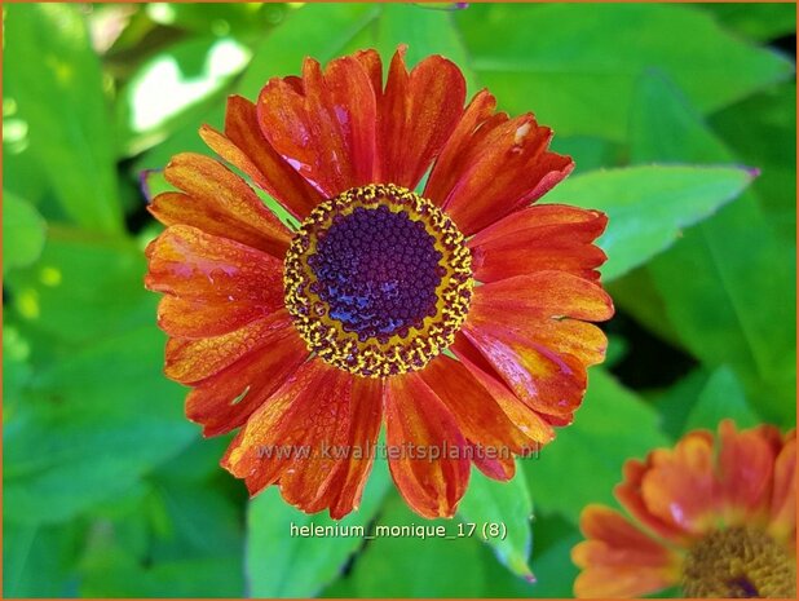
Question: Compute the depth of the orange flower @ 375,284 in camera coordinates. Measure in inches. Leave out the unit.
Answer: 5.5

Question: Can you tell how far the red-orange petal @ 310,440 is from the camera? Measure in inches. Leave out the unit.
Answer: 5.6

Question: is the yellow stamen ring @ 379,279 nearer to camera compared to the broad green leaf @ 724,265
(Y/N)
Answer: Y

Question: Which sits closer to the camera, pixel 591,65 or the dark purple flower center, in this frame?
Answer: dark purple flower center

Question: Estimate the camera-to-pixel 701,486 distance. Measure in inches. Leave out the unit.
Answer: 6.8

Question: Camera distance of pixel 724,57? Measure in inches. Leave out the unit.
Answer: 7.7

